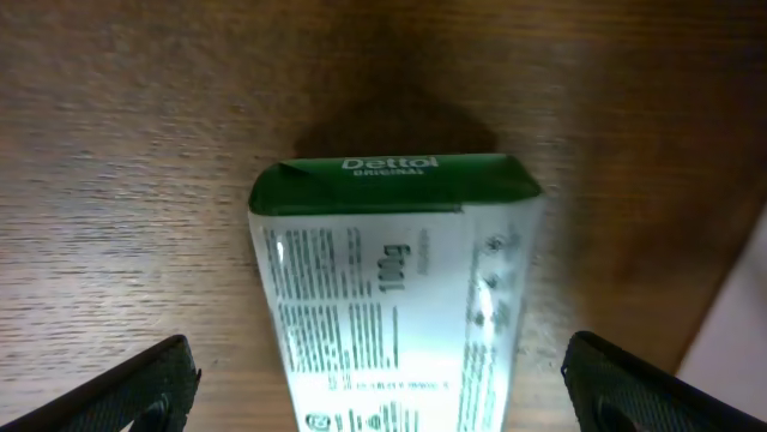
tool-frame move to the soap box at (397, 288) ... 3 mm to the right, 26 mm up, 9 mm back
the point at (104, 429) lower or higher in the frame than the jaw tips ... lower
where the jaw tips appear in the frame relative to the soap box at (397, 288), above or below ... below
